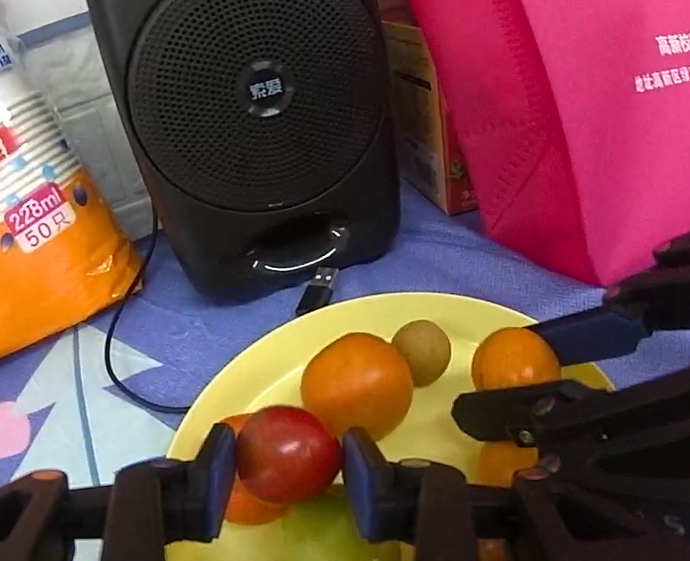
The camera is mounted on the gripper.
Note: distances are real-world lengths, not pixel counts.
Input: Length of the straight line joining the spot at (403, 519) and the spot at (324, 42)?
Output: Somewhere around 19.7 centimetres.
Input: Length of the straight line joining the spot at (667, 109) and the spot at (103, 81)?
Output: Somewhere around 34.2 centimetres.
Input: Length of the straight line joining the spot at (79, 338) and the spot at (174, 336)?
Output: Somewhere around 5.9 centimetres.
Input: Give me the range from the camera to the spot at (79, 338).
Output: 27.5 centimetres, roughly.
